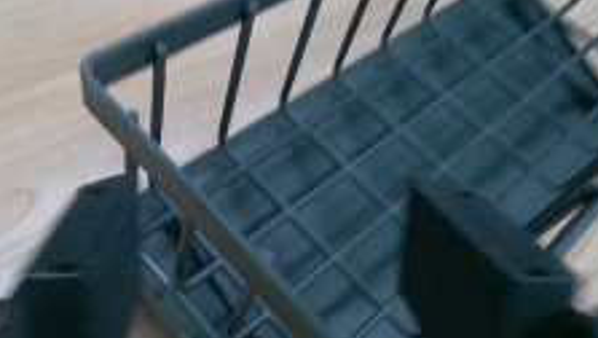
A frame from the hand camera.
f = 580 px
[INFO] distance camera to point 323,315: 19 cm
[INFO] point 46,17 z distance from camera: 26 cm
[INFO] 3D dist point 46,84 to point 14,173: 5 cm
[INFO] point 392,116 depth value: 24 cm
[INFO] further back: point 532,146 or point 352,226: point 532,146
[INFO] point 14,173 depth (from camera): 21 cm
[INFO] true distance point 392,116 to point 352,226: 6 cm
